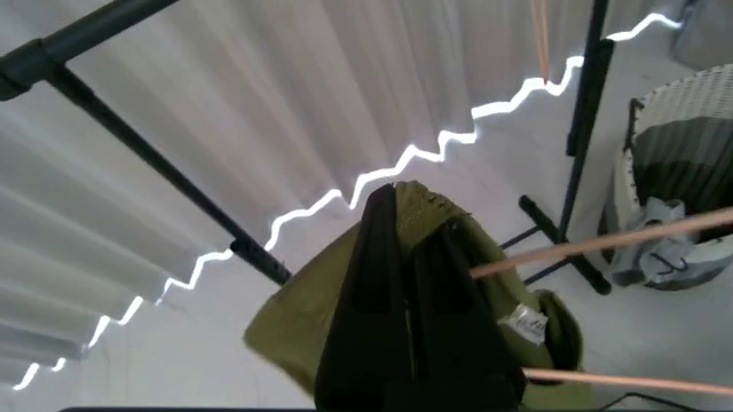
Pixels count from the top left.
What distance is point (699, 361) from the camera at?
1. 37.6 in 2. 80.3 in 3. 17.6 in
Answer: 1.
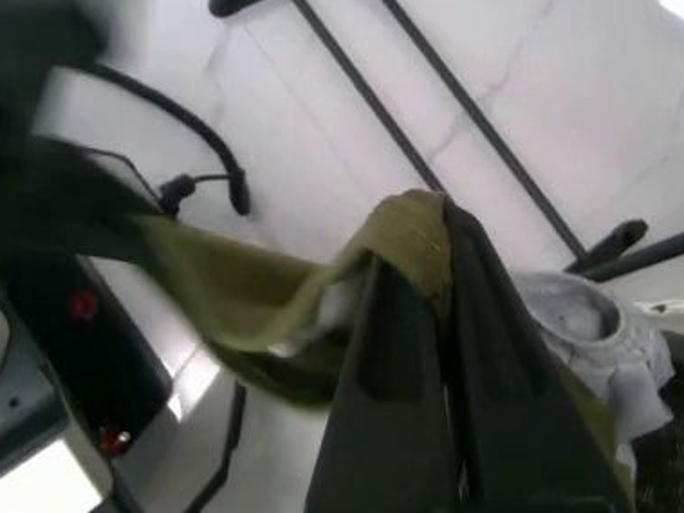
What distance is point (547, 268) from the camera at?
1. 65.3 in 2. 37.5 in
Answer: 2.
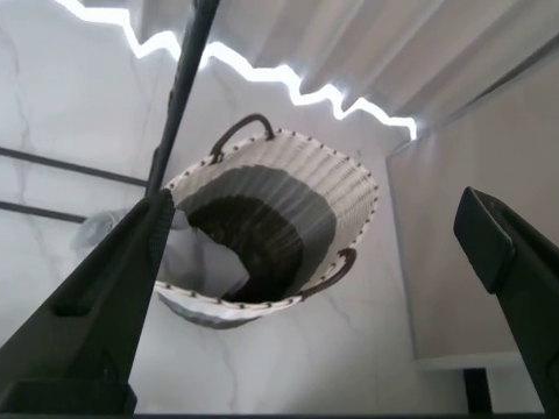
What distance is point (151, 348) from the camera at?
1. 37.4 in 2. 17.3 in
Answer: 1.
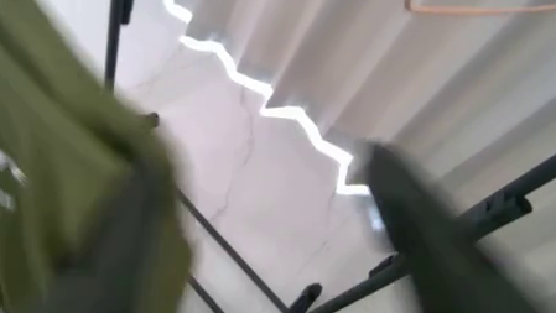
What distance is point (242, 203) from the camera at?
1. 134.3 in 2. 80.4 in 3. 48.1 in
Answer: 3.
